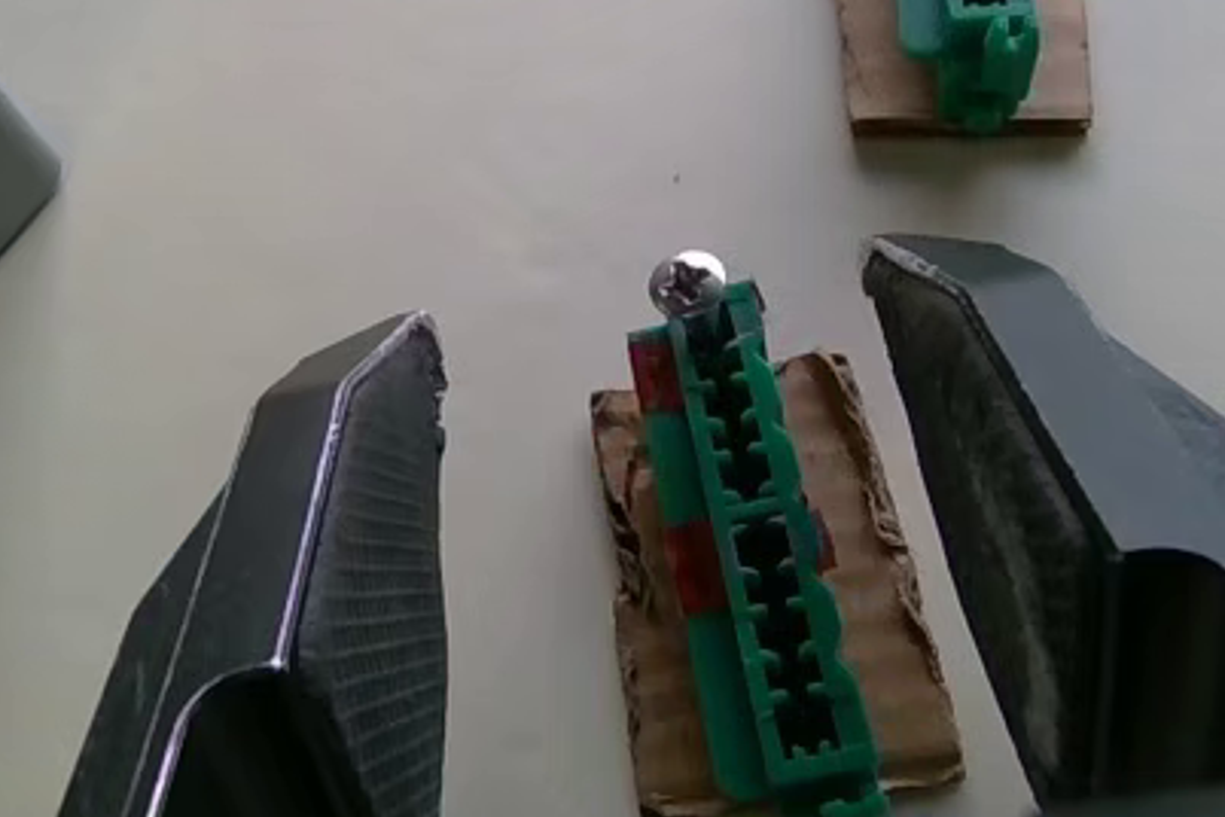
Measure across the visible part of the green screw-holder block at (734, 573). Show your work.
Real size ≈ 1.3 cm
Opposite edges: (678, 588), (825, 550)
Apparent size = √((825 - 678)² + (588 - 550)²) = 152 px
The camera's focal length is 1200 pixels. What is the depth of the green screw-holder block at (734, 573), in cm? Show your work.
Distance from the camera = focal length × real size / apparent size = 1200 × 1.3 / 152 = 10.3 cm
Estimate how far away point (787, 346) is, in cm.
12.9
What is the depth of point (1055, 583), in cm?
6.6
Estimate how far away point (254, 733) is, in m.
0.063
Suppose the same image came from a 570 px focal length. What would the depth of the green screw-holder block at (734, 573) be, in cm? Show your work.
Distance from the camera = focal length × real size / apparent size = 570 × 1.3 / 152 = 4.9 cm
